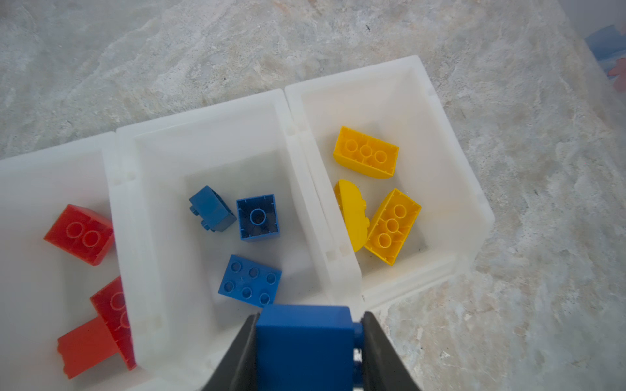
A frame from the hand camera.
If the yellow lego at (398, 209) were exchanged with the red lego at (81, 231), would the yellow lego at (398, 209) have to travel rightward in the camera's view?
No

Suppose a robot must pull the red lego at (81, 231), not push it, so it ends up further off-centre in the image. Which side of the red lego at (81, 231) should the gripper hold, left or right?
Left

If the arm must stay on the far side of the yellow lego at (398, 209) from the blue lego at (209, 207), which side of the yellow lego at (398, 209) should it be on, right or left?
Right

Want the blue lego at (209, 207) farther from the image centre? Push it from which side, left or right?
Right

